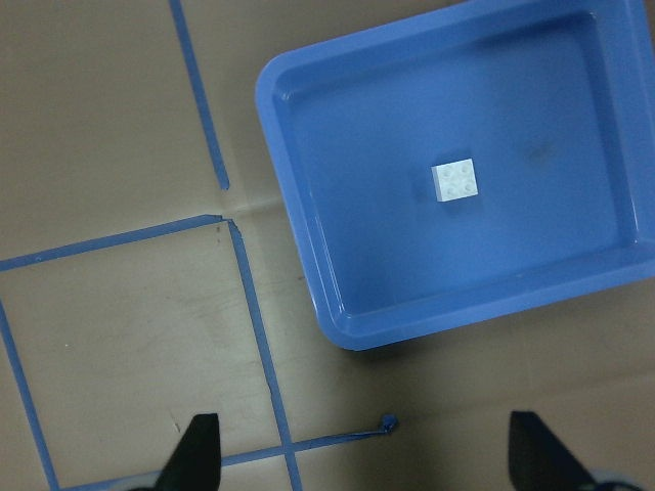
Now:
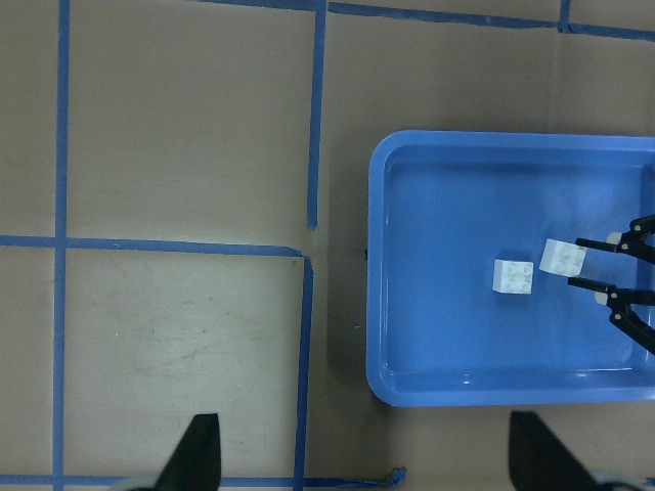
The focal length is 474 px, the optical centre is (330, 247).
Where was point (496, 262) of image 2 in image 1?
[432, 169]
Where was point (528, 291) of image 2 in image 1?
[474, 191]
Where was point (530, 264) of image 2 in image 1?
[468, 161]
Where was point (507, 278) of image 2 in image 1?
[445, 184]
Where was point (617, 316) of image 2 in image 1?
moved
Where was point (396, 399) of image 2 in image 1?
[357, 342]
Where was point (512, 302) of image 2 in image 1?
[463, 208]
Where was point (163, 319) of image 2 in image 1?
[106, 319]
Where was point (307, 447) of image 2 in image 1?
[287, 412]
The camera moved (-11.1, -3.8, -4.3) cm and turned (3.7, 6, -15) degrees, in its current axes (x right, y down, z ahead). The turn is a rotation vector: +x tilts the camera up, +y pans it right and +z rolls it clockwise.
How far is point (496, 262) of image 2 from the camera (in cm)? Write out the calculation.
Same point in image 1: (432, 169)
Lens distortion: small
Without the rotation = (432, 169) rotated by (-3.7, -6, 15) degrees = (393, 223)
Parallax in x = 393 − 496 = -103 px
Pixels from centre = 393 − 330 = 63 px
Depth = (focal length × move right − pixels from centre × move ahead) / parallax = (474 × (-11.1) − 63 × (-4.3)) / (-103) = (-5261.4 − (-270.9)) / (-103) = -4990.5 / (-103) = 48.5 cm
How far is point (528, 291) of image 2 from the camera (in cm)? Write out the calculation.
Same point in image 1: (474, 191)
Lens distortion: small
Without the rotation = (474, 191) rotated by (-3.7, -6, 15) degrees = (427, 254)
Parallax in x = 427 − 528 = -101 px
Pixels from centre = 427 − 330 = 97 px
Depth = (focal length × move right − pixels from centre × move ahead) / parallax = (474 × (-11.1) − 97 × (-4.3)) / (-101) = (-5261.4 − (-417.1)) / (-101) = -4844.3 / (-101) = 48.0 cm
